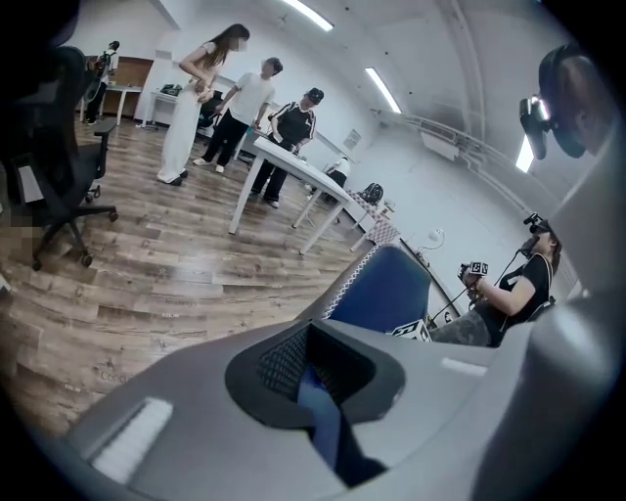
closest to cam between the point at (431, 212) and the point at (253, 242)?
the point at (253, 242)
Out of the point at (350, 250) and the point at (190, 295), which one is the farther away?
the point at (350, 250)
Does the point at (379, 126) or the point at (299, 224) sit farther from the camera?
the point at (379, 126)
